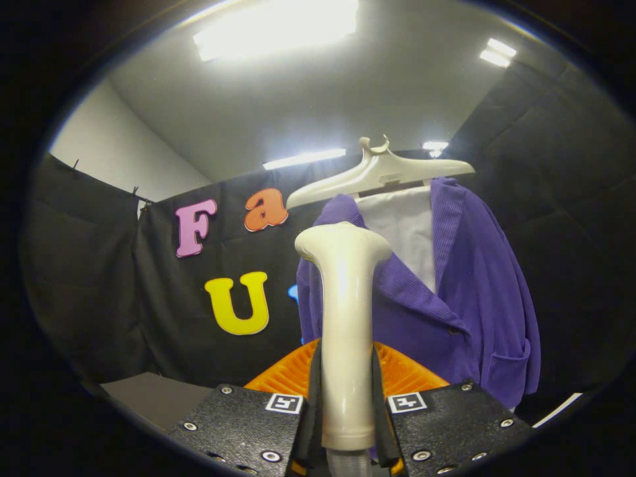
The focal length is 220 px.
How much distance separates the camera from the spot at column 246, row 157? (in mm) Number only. 2363
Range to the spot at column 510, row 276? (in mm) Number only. 239
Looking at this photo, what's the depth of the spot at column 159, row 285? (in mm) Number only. 844
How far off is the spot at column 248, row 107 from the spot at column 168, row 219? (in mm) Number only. 1367
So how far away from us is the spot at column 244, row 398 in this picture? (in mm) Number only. 59
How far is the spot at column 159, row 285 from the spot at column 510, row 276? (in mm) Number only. 1268
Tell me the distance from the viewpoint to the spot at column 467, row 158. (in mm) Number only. 801
